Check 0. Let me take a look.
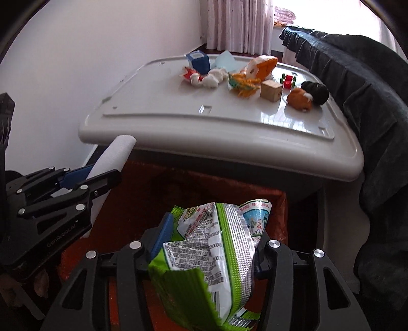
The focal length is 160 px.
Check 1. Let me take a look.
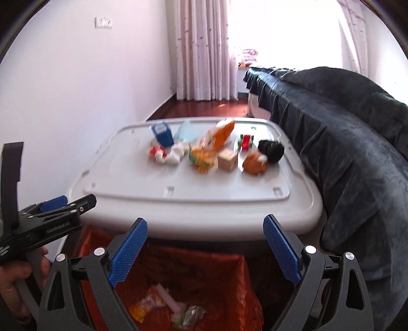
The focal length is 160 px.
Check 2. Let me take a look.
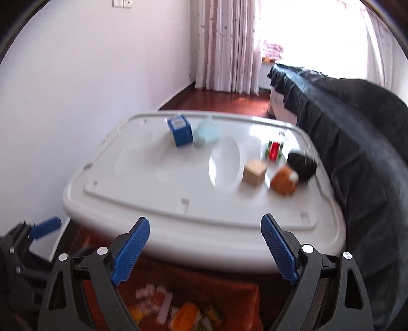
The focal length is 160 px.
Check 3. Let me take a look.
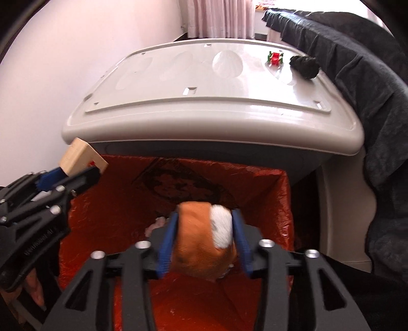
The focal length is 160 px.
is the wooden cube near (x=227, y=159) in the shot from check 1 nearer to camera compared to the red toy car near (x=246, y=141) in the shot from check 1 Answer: Yes.
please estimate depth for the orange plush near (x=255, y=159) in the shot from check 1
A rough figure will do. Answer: The camera is 33 cm from the orange plush near (x=255, y=159) in the shot from check 1.
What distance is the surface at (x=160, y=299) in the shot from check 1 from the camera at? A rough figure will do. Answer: Roughly 37 cm from the viewpoint.
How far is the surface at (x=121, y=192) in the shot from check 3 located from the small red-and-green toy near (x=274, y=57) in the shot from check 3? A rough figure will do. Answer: Straight line: 49 cm.
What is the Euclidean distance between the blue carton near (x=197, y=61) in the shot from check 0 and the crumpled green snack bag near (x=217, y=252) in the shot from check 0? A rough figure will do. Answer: The distance is about 41 cm.
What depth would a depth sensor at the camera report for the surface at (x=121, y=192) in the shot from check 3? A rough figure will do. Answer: Roughly 33 cm.
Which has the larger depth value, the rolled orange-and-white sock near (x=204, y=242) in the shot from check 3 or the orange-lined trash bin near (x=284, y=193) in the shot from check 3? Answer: The orange-lined trash bin is deeper.
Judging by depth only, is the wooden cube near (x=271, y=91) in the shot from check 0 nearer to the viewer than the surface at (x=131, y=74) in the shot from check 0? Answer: Yes.
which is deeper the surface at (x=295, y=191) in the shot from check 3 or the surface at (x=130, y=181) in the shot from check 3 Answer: The surface at (x=295, y=191) in the shot from check 3 is deeper.
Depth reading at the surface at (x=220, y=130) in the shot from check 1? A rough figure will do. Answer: 39 cm or so.
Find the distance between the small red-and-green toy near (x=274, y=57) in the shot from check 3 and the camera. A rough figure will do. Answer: Roughly 27 cm.
